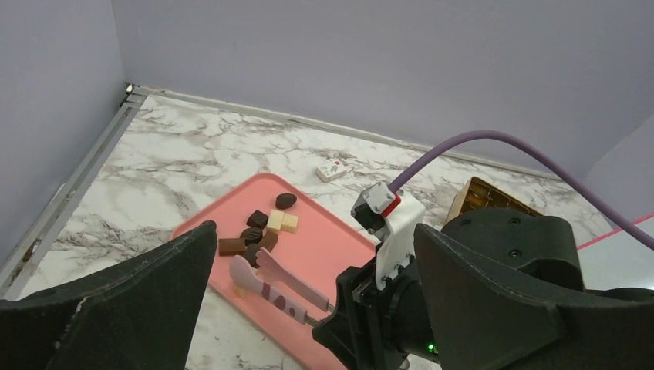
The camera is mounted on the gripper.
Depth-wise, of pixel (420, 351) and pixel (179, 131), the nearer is pixel (420, 351).
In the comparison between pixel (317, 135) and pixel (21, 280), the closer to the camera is pixel (21, 280).
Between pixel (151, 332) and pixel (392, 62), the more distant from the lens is pixel (392, 62).
